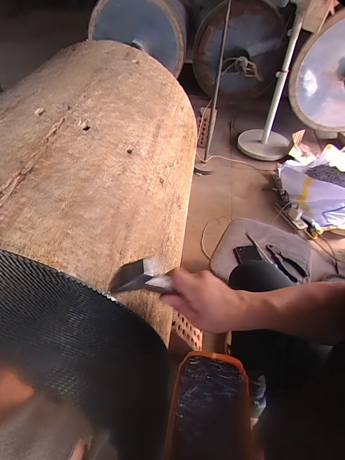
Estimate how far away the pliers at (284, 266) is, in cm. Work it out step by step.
Edges: (266, 245), (303, 279)
Physical size parallel to the image plane ≈ 16.6 cm
Size in the image = √((303 − 266)² + (279 − 245)²) = 50 px
Focal length ≈ 270 px
Depth = focal length × physical size ÷ size in the image = 270 × 16.6 ÷ 50 = 89.6 cm
